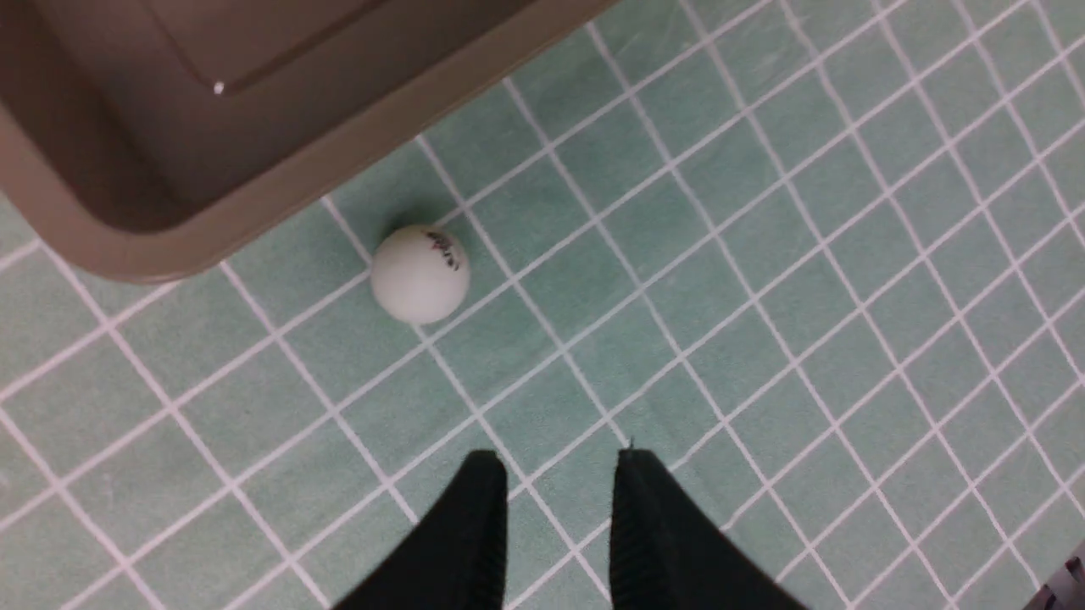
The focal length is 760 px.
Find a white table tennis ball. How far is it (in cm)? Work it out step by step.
Pixel: (420, 278)
Edge pixels: (415, 323), (425, 226)
Apparent size = sqrt((425 - 415)^2 + (323 - 226)^2) = 98 px
Physical size: about 3.8 cm
Depth = focal length * physical size / apparent size = 760 * 3.8 / 98 = 29.5 cm
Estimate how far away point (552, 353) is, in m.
0.333
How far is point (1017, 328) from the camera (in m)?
0.406
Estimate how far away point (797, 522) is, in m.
0.367
